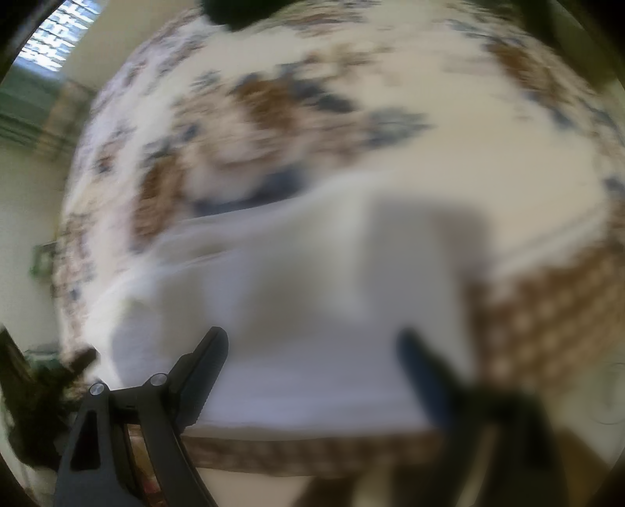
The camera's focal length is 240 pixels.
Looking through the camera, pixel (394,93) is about 235 mm away.
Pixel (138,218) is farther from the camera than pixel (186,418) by 298 mm.
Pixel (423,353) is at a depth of 85 mm.
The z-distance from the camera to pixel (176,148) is 356 mm.
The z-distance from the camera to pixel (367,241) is 211 mm.
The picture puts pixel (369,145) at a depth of 238 mm.
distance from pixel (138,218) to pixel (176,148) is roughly 149 mm
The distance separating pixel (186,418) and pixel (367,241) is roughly 191 mm.
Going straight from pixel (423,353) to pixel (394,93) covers 300 mm.
